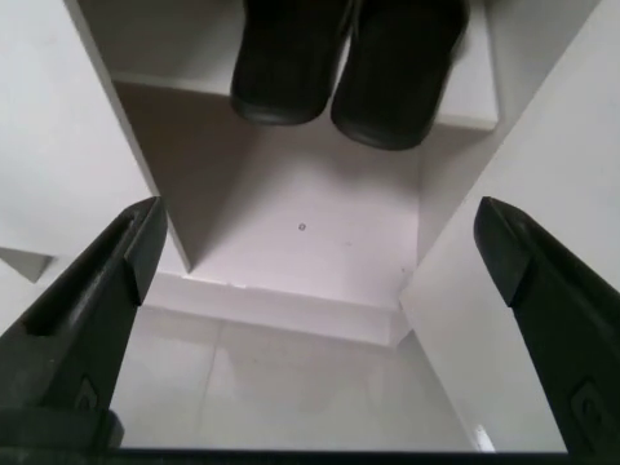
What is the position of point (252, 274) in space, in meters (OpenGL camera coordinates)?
(-0.072, -0.051, -0.515)

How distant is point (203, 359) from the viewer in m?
0.603

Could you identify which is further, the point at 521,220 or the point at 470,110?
the point at 470,110

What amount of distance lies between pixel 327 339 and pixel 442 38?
43.3 centimetres

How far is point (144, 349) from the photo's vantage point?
60.2cm

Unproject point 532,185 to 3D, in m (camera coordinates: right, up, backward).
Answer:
(0.135, 0.029, -0.260)

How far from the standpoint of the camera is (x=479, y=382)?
14.73 inches

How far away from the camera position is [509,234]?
0.108 metres

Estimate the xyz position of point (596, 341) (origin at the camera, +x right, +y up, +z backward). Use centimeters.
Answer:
(5.2, -2.0, -7.9)

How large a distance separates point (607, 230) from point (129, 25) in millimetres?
392

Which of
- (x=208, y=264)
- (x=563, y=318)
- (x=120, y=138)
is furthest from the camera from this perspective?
(x=208, y=264)

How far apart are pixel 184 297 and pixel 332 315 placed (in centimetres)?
22.4

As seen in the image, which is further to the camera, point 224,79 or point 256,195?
point 256,195

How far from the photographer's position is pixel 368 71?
33.4 cm

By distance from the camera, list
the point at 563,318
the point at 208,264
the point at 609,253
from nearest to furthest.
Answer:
1. the point at 563,318
2. the point at 609,253
3. the point at 208,264

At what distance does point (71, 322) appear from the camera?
0.078 metres

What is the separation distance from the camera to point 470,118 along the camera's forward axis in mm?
337

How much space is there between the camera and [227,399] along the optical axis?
1.907 ft

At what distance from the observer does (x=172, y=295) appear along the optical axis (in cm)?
62.4

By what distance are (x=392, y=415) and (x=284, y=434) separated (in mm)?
151

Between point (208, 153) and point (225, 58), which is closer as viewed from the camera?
point (225, 58)

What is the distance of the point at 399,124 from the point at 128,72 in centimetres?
22.8

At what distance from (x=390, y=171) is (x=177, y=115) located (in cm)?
31.6
